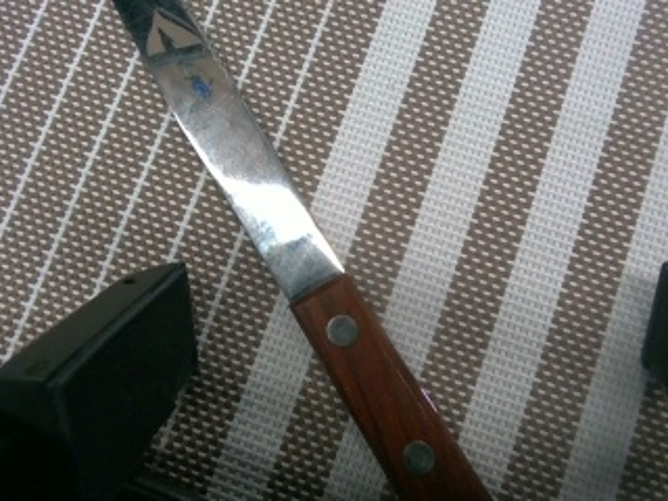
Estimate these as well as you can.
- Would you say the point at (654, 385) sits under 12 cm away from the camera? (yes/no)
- yes
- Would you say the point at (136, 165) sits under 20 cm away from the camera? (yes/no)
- yes
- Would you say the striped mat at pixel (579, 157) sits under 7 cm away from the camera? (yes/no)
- no
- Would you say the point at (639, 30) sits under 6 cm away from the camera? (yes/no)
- no
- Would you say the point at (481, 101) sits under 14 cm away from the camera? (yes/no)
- yes
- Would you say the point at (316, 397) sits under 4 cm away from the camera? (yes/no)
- no
